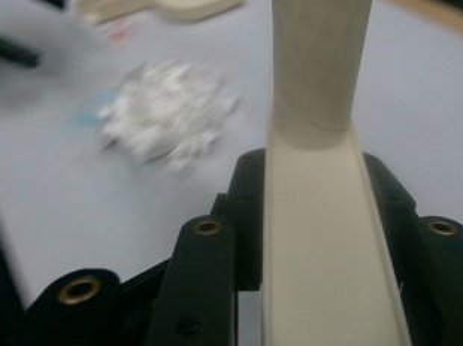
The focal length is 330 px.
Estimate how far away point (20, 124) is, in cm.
28.4
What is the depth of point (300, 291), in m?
0.068
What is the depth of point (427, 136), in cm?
29.0
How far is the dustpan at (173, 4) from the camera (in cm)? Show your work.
Physical span ~ 20.6 cm
Edge pixels: (76, 7), (241, 2)
Apparent span = sqrt((241 - 76)**2 + (7 - 2)**2) = 165 px
Distance = focal length * physical span / apparent span = 330 * 20.6 / 165 = 41.2 cm
